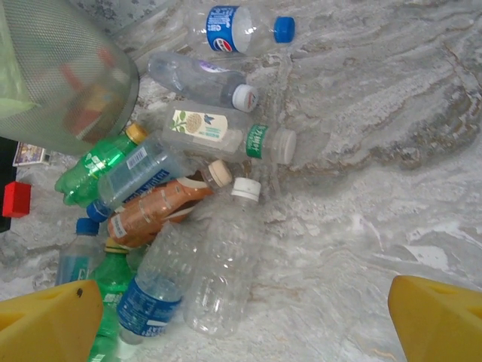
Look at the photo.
Suppose the gripper extends 40 cm forward. Do the fingertips end up short of the point level with the brown bottle at (169,201)? Reply YES or NO. Answer: NO
Which way — right or left — should the gripper move to back off from the green soda bottle at (77,182)? Answer: right
which side of the image does the brown bottle at (169,201) need to move toward to line up with the gripper? Answer: right
Quick check: if the gripper pushes 20 cm straight ahead, do the fingertips go beyond the green soda bottle at (77,182)? Reply YES or NO. Answer: NO
